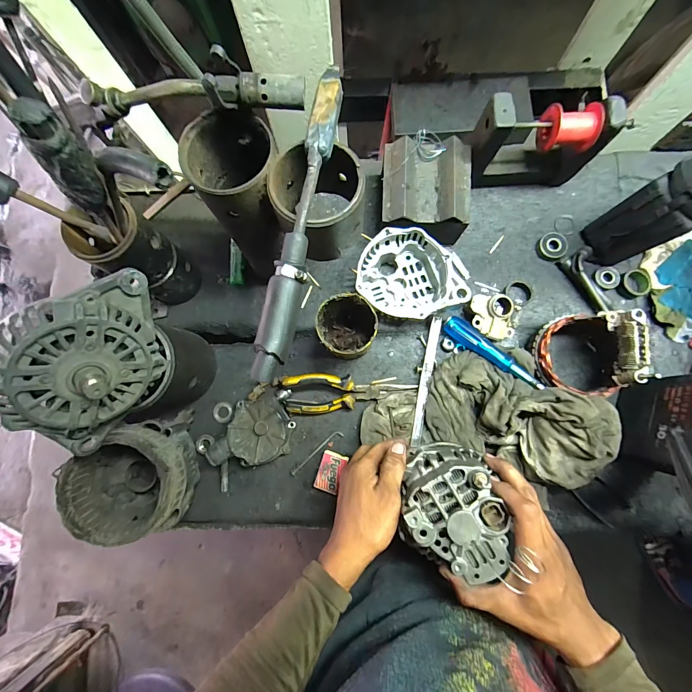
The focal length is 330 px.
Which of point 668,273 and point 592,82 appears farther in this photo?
point 592,82

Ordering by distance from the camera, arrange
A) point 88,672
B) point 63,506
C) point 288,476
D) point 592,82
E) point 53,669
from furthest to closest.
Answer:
point 88,672, point 53,669, point 592,82, point 288,476, point 63,506

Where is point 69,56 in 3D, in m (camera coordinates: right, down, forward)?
(-0.261, -0.274, 0.314)

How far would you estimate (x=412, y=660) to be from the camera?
0.913 feet

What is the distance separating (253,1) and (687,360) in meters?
0.782

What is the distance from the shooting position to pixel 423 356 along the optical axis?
1.652ft

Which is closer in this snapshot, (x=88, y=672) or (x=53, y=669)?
(x=53, y=669)

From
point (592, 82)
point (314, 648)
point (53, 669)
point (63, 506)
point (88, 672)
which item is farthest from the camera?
point (88, 672)

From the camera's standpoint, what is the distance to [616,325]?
1.372 ft

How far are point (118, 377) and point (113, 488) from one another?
22.2 cm

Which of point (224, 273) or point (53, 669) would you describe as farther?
point (53, 669)

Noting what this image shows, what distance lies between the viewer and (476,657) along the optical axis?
0.284m

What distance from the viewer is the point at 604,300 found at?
1.609 feet

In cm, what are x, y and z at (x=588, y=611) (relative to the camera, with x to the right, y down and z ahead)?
(22.6, 24.7, 30.9)

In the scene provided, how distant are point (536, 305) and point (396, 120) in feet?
1.714

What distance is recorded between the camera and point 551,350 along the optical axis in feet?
1.653

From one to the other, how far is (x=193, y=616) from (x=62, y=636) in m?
0.442

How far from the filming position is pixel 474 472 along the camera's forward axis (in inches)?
13.05

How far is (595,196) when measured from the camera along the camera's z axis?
530mm

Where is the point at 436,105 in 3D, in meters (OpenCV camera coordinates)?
(0.202, -0.538, 0.742)

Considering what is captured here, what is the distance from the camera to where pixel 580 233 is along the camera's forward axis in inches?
20.52

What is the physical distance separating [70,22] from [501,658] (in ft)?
2.306

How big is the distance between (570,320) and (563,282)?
0.290 ft
